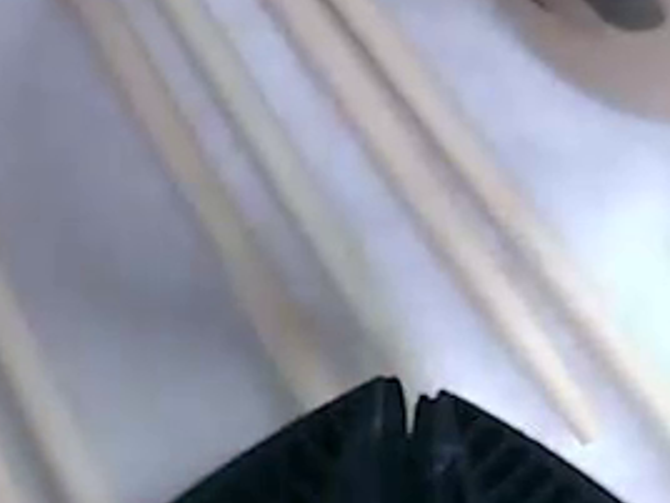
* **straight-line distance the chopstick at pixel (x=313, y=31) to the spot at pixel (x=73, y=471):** 7.0 centimetres
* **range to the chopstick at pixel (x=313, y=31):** 16.5 centimetres
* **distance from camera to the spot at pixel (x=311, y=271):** 16.0 centimetres
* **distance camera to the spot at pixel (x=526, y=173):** 16.1 centimetres
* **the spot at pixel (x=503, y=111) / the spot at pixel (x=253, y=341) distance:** 4.9 centimetres
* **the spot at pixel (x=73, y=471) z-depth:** 15.8 centimetres
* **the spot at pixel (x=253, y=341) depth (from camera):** 16.0 centimetres
